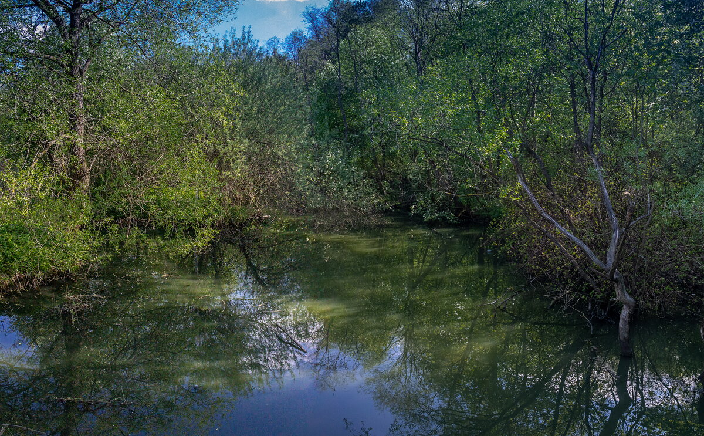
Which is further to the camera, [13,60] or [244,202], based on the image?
[244,202]

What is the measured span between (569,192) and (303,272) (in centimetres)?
670

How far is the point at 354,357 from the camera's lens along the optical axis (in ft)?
26.1

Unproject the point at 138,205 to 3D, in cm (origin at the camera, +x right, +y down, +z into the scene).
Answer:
(-501, -29, 1173)

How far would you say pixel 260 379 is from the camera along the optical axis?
23.4 feet

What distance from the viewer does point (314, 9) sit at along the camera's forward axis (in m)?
29.5

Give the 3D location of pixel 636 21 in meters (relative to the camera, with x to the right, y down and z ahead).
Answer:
(5.05, -3.48, 8.88)

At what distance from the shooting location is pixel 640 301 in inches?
333

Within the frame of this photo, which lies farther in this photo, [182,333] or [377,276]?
[377,276]

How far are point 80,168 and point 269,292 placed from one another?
4.83 m

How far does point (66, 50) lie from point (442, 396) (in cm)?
1017

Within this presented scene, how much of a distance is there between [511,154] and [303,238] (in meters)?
9.84

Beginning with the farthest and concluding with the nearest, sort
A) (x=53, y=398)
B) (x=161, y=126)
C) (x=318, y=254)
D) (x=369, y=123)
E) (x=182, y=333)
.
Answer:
(x=369, y=123) → (x=318, y=254) → (x=161, y=126) → (x=182, y=333) → (x=53, y=398)

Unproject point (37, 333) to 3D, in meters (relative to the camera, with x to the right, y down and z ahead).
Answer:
(-5.20, 1.91, 8.27)

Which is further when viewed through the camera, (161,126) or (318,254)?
(318,254)

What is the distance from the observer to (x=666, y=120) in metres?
9.50

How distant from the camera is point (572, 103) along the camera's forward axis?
9.80 m

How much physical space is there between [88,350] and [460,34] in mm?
10575

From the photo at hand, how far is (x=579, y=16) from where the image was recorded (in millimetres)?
9336

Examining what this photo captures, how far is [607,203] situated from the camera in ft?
24.8

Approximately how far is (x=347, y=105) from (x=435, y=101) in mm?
15912

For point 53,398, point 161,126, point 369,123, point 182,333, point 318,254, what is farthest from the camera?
point 369,123

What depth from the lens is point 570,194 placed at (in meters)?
10.0
